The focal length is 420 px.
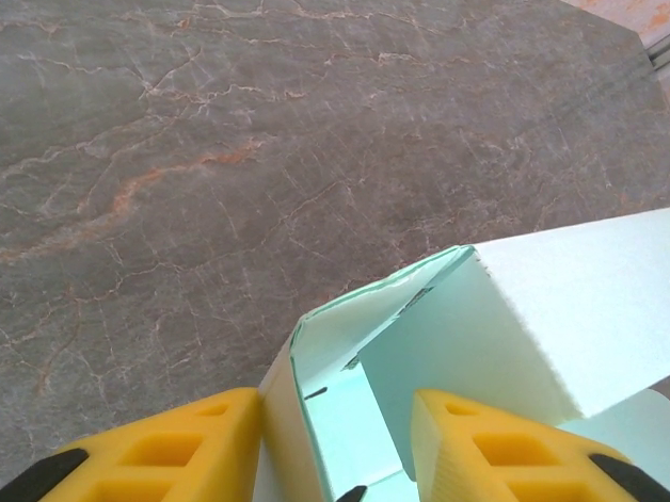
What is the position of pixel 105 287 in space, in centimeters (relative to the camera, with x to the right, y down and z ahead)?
(-10.1, 1.6, 18.3)

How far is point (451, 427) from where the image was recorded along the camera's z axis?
2.83 inches

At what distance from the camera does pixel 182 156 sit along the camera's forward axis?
0.22 metres

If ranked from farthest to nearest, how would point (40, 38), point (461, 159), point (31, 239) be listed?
point (461, 159) > point (40, 38) > point (31, 239)

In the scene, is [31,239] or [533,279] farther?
[31,239]

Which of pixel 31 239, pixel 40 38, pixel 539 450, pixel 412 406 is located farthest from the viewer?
pixel 40 38

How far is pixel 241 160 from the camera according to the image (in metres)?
0.23

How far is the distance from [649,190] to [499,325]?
0.48 metres

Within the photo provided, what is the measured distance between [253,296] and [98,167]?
3.79 inches

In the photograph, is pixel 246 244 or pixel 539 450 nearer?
pixel 539 450

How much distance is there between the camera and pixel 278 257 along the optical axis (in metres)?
0.23

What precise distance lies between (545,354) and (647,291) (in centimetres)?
4.0

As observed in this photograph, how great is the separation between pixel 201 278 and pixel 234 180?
0.06 meters

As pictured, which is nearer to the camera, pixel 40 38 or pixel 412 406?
pixel 412 406

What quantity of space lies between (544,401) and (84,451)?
0.08 m

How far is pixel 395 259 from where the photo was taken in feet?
0.86

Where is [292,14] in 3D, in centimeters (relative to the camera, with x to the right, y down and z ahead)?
(-2.9, -16.4, 28.9)

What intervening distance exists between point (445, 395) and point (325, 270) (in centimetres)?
15.5

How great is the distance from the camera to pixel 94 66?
21.2 centimetres

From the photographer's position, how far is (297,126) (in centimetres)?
26.0

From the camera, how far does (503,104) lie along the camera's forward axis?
0.37m

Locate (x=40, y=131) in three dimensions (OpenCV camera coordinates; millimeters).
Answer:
(-136, -55, 191)

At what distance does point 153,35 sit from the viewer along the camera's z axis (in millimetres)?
234
